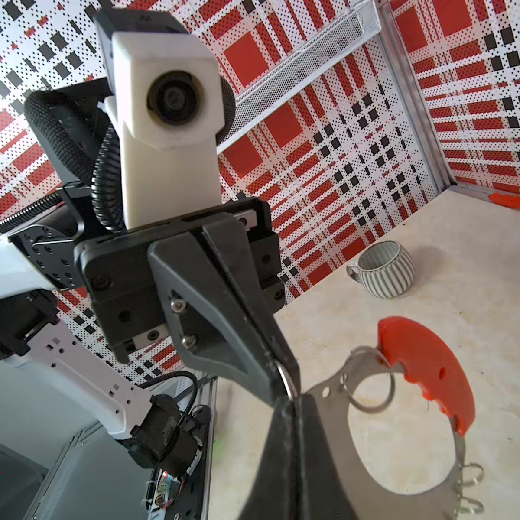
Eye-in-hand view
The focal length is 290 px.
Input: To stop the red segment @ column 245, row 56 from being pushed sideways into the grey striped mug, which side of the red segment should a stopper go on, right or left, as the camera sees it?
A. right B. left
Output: A
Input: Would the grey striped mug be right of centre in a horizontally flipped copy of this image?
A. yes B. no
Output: B
